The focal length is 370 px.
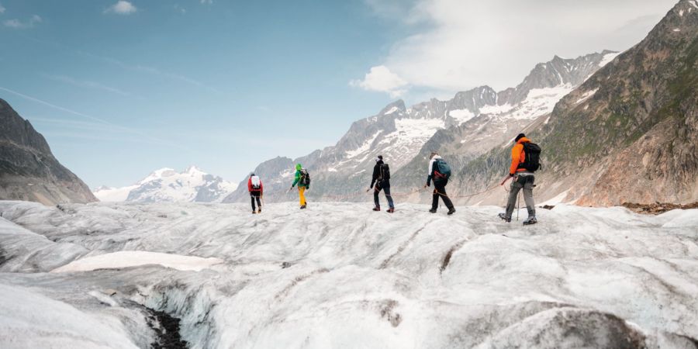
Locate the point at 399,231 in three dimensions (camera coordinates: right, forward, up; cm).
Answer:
(220, 1652, -251)

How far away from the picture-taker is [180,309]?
11688mm

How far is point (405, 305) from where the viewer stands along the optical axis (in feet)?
26.2

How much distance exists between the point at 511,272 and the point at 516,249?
1672 millimetres

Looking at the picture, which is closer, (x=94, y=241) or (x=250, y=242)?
(x=250, y=242)

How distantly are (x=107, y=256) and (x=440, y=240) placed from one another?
17.0m

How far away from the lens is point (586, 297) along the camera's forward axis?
7.88 m

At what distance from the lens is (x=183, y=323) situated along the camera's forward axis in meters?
11.0

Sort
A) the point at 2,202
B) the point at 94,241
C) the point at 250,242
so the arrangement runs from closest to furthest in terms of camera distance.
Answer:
the point at 250,242
the point at 94,241
the point at 2,202

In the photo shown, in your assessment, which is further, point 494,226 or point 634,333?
point 494,226

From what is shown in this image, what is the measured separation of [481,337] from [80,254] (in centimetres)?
2311

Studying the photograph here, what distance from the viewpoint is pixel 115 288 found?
1336cm

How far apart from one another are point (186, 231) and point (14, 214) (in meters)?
25.6

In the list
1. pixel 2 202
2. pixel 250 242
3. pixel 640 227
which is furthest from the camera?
pixel 2 202

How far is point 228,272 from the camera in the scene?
43.5 ft

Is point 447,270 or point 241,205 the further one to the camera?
point 241,205

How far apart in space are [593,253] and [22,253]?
2811cm

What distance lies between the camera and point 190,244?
22734 mm

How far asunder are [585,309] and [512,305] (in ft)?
3.98

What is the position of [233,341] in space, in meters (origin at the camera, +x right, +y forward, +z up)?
(-2.76, 8.94, -3.98)

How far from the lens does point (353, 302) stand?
27.5 feet

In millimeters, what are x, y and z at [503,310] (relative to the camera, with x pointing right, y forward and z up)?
(2968, 7191, -2611)

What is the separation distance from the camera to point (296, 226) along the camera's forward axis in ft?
69.9
